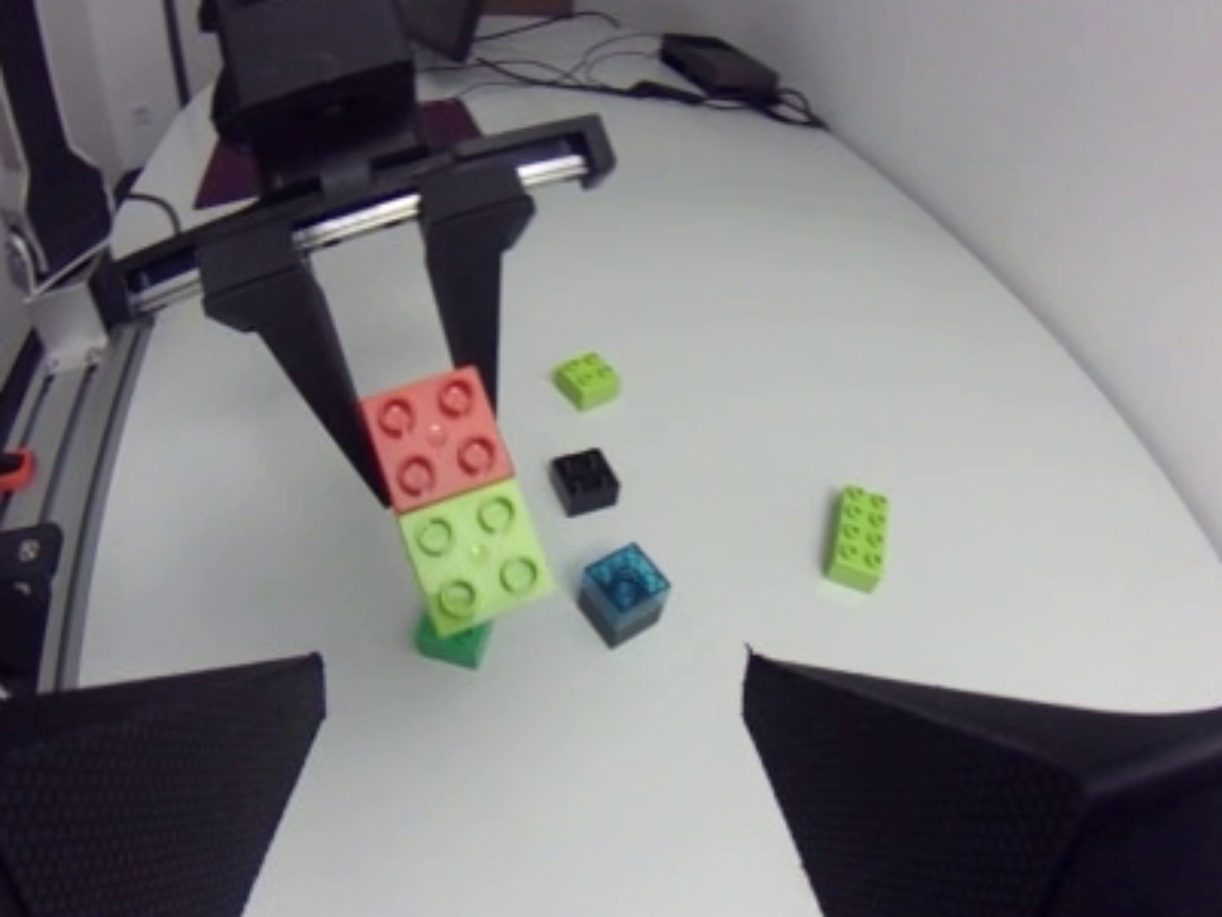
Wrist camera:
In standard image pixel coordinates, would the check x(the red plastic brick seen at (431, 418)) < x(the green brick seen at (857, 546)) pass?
yes
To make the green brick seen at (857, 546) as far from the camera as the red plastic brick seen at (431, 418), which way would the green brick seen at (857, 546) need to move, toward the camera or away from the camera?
toward the camera
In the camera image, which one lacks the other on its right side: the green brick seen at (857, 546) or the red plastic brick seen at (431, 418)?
the green brick
